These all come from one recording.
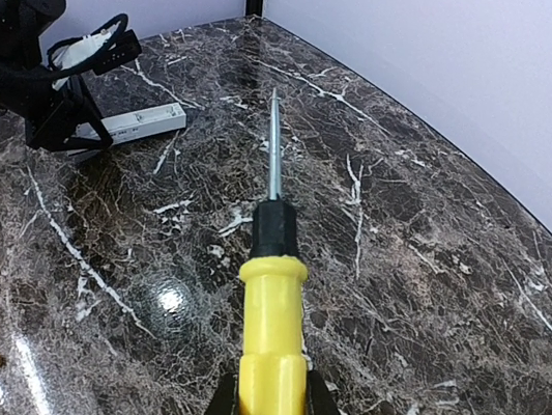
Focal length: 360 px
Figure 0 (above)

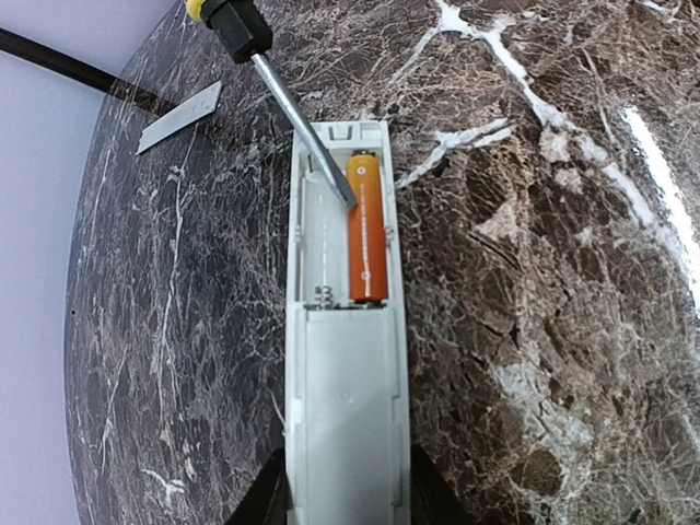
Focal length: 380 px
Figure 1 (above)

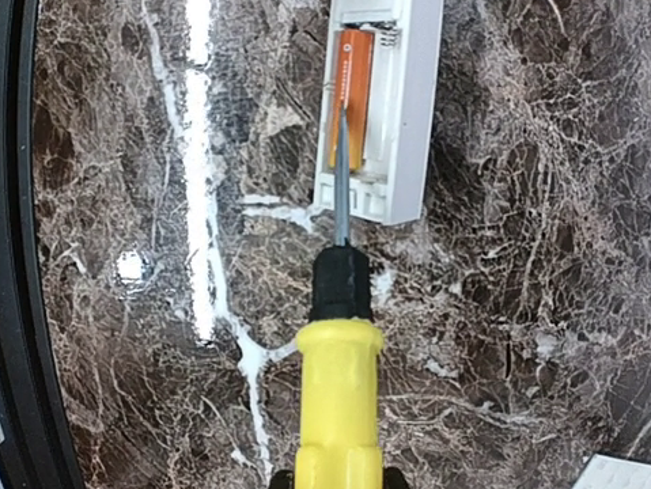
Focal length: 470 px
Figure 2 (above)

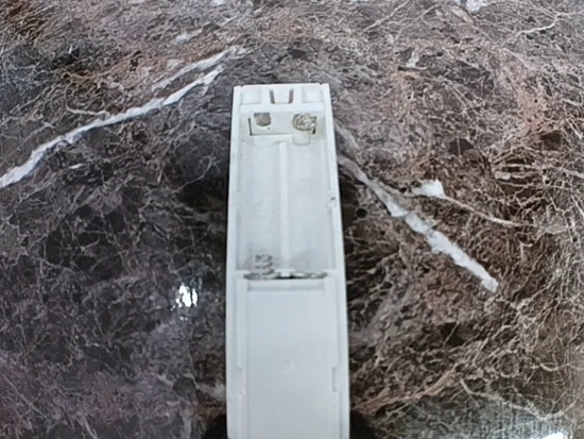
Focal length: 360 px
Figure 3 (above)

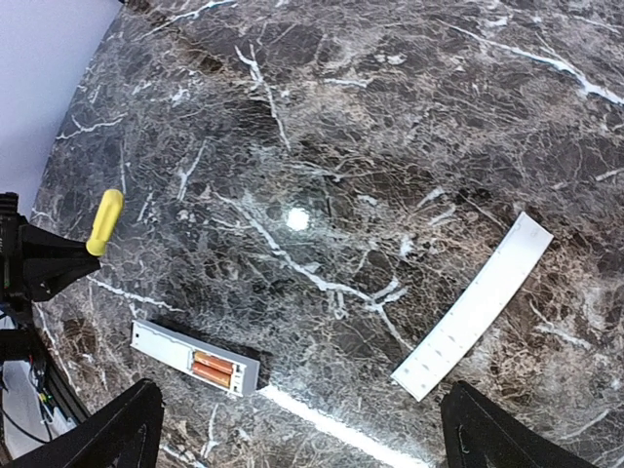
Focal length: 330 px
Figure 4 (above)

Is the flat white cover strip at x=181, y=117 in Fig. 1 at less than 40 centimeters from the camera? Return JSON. {"value": true}
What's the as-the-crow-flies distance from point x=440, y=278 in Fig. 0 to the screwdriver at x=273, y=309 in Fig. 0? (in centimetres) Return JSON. {"value_cm": 29.7}
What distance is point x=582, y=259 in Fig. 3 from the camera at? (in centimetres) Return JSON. {"value_cm": 11.2}
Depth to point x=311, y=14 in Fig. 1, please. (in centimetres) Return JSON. {"value_cm": 21.2}
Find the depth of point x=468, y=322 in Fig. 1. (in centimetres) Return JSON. {"value_cm": 12.1}
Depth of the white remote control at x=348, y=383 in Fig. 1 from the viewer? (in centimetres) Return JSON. {"value_cm": 8.3}
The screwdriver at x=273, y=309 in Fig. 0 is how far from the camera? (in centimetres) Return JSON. {"value_cm": 8.6}
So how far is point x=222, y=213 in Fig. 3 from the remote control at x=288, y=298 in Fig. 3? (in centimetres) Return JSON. {"value_cm": 4.8}
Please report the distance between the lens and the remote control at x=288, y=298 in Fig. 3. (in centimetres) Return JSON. {"value_cm": 8.5}
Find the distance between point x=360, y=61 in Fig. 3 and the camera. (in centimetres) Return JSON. {"value_cm": 13.4}
